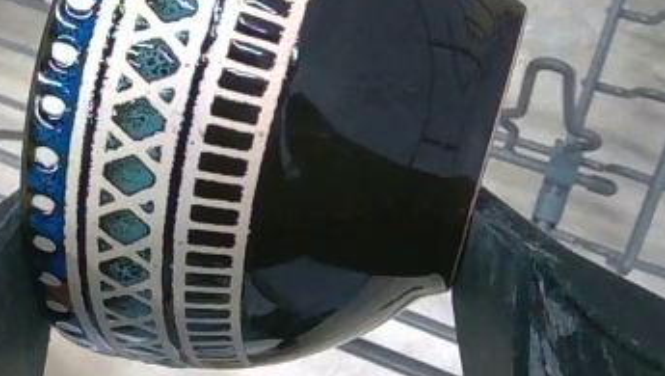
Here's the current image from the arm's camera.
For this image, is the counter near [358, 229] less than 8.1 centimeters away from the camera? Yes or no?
This photo doesn't show any counter.

